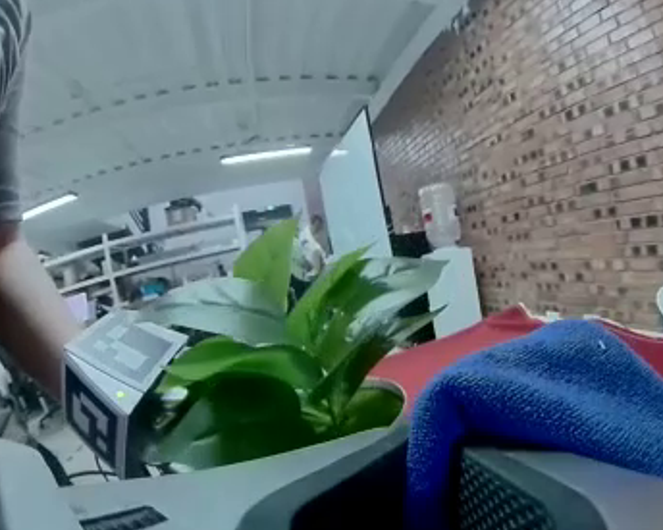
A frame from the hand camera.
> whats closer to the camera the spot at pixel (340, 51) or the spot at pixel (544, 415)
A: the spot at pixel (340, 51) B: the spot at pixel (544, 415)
B
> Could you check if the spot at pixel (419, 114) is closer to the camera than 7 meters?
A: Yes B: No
A
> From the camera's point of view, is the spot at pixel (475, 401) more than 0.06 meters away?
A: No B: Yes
B
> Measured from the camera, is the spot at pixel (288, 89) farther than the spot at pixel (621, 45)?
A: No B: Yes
B
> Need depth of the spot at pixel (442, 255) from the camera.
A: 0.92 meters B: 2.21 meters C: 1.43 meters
B
